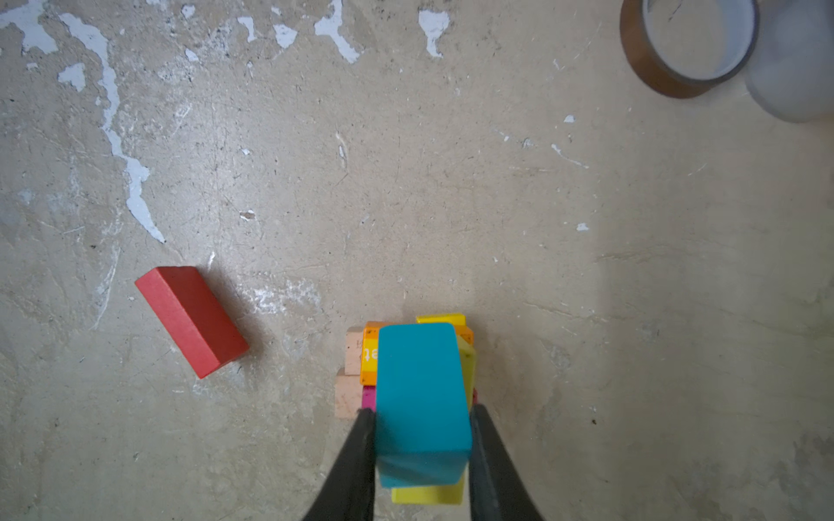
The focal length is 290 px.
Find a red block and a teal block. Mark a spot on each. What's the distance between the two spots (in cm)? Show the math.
Red block: pixel (175, 290), depth ≈ 15.9 cm
Teal block: pixel (424, 431), depth ≈ 8.5 cm
Offset in the image plane ≈ 13.7 cm
Depth offset = 15.9 - 8.5 = 7.4 cm
Straight-line distance = √(offset in the image plane² + depth offset²) = √(13.7² + 7.4²) = 15.6 cm
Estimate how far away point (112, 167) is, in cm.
18.0
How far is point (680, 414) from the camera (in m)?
0.212
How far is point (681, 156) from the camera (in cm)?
21.4
